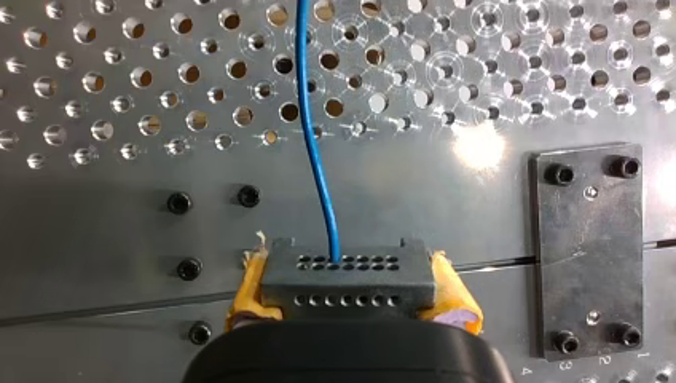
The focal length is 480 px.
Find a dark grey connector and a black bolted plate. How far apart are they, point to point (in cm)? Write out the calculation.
Dark grey connector: pixel (351, 267), depth ≈ 12.0 cm
Black bolted plate: pixel (589, 246), depth ≈ 22.4 cm
Gap in the image plane ≈ 11.3 cm
Depth gap = 22.4 − 12.0 = 10.4 cm
Straight-line distance = √(gap in the image plane² + depth gap²) = √(11.3² + 10.4²) = 15.4 cm
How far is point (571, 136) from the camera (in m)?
0.220
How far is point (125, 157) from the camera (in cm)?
20.9
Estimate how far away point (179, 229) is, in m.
0.215
